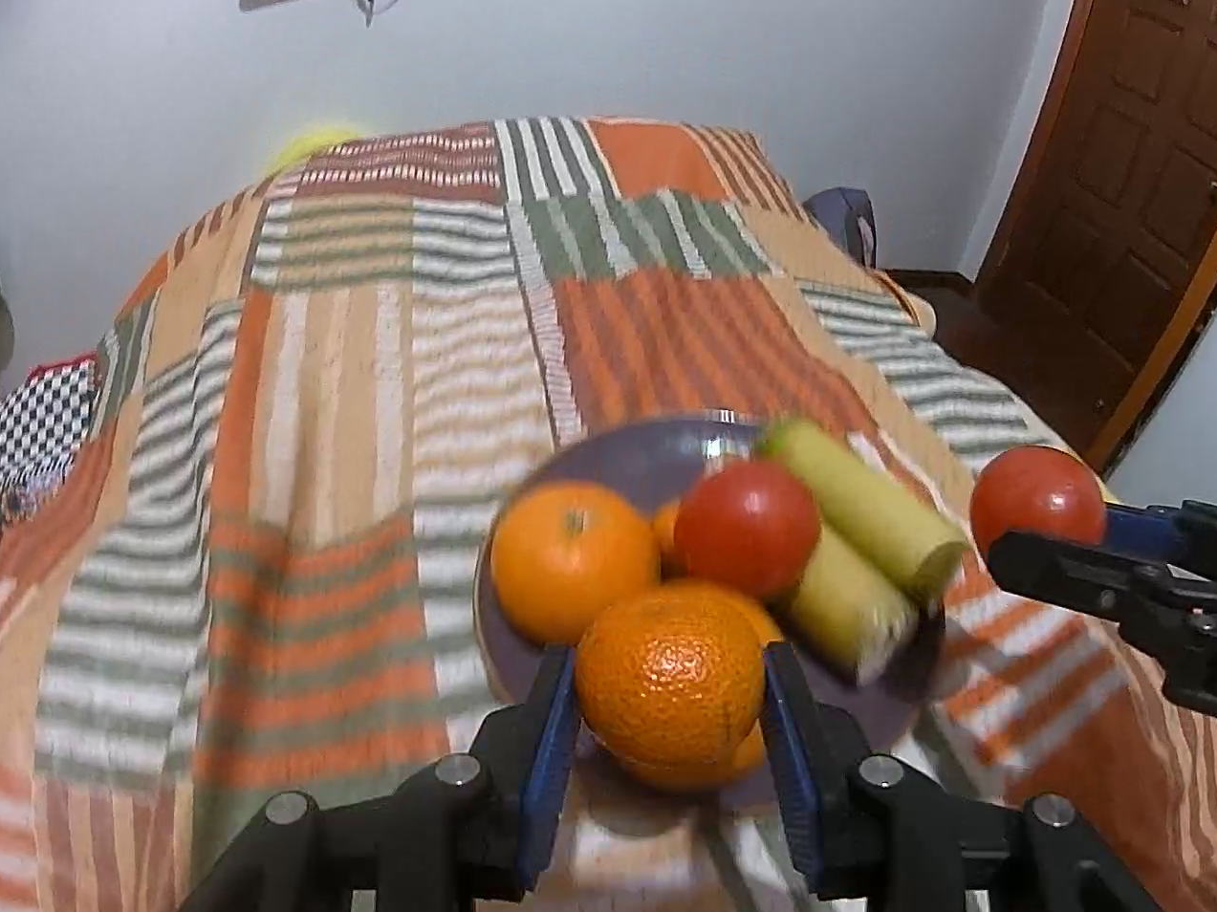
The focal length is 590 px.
object width the red tomato at pixel (748, 525) - 47 millimetres.
distance camera to the red tomato at pixel (748, 525) - 189 millimetres.
the round dark plate at pixel (652, 460)–the red tomato at pixel (748, 525) distance - 103 millimetres.
